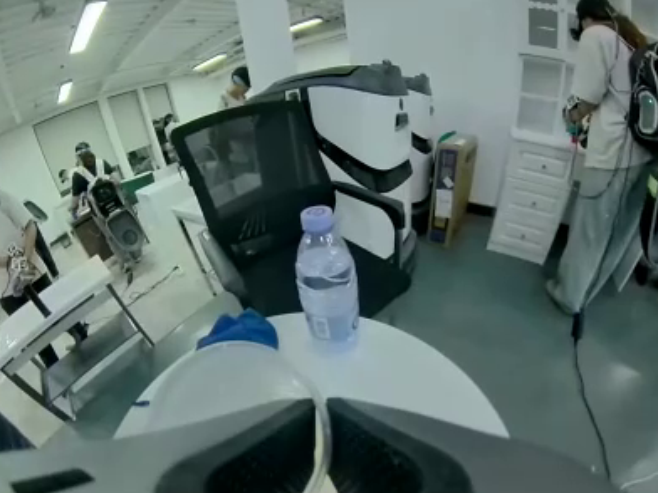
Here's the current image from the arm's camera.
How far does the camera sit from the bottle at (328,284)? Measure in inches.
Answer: Roughly 10.3 in.
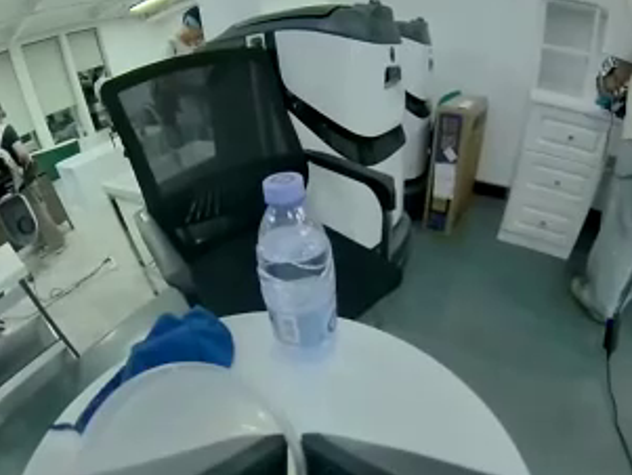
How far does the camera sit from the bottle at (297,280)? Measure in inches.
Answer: Roughly 10.3 in.
